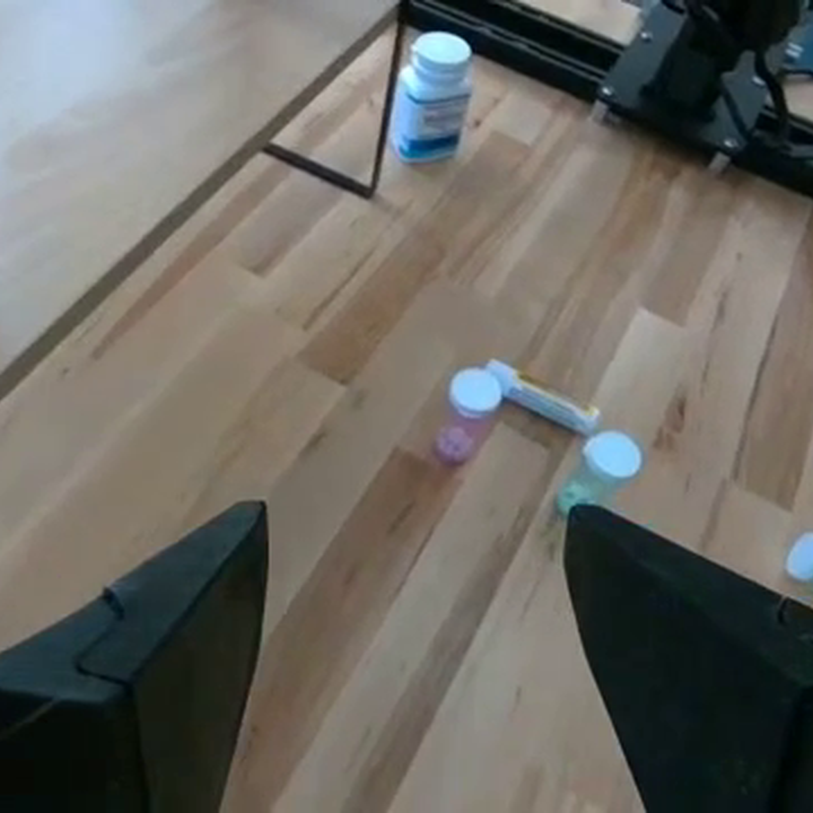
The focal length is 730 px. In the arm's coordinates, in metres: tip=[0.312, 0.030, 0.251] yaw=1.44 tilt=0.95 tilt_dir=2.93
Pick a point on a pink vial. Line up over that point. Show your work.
Pink vial: pixel (470, 412)
Where the gripper would land: (324, 786)
Gap right in the picture ≈ 0.066 m
Gap up in the picture ≈ 0.166 m
Picture right, in the arm's axes = (cos(yaw), sin(yaw)) = (cos(1.44), sin(1.44)) = (0.130, 0.991)
Picture up, in the arm's axes = (-sin(yaw), cos(yaw)) = (-0.991, 0.130)
Move = gap right · picture right + gap up · picture up = 0.066 · (0.130, 0.991) + 0.166 · (-0.991, 0.130) = (-0.156, 0.087) m
Target = tip + move = (0.312, 0.030) + (-0.156, 0.087) = (0.156, 0.117) m
Distance to move = √((-0.156)² + 0.087²) = 0.179 m
Lined up before moving (within 0.02 m)? 0.179 ≥ 0.02, so no
